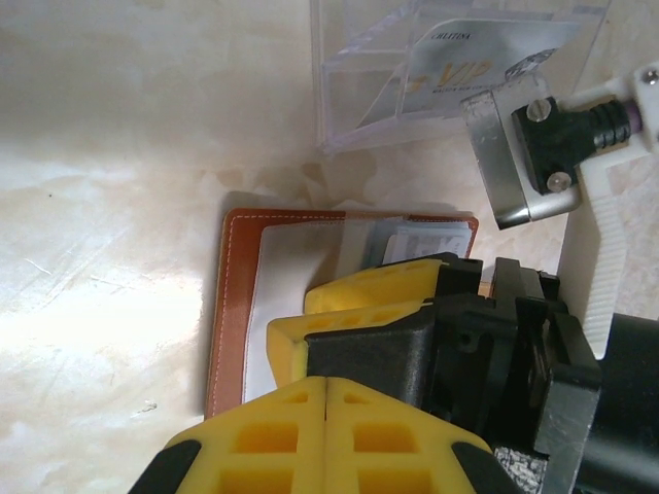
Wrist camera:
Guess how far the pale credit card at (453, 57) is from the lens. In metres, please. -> About 0.152 metres.
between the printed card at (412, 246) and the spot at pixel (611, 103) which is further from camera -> The printed card at (412, 246).
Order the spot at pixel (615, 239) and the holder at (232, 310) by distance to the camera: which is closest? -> The spot at pixel (615, 239).
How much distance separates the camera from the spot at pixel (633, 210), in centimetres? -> About 37.6 centimetres.
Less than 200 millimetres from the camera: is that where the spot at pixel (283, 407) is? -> Yes.
